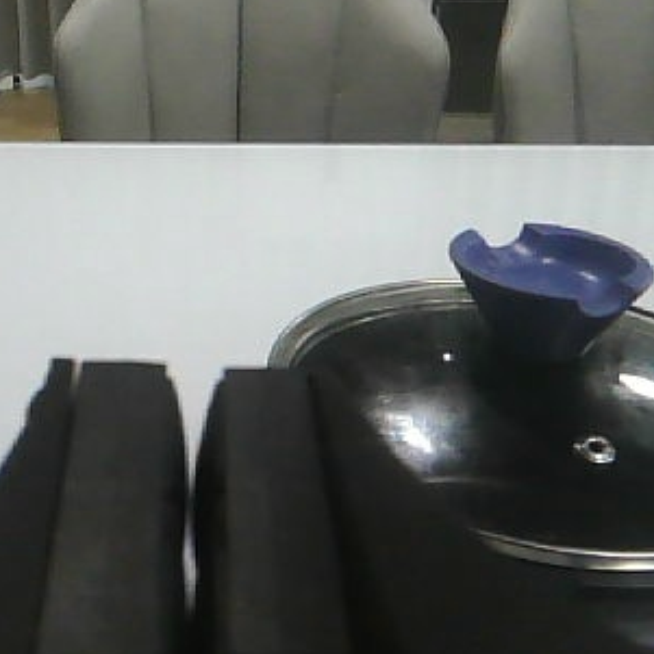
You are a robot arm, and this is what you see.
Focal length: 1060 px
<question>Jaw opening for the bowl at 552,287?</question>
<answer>around 4.9 centimetres</answer>
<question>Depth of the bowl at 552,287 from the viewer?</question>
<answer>around 33.3 centimetres</answer>
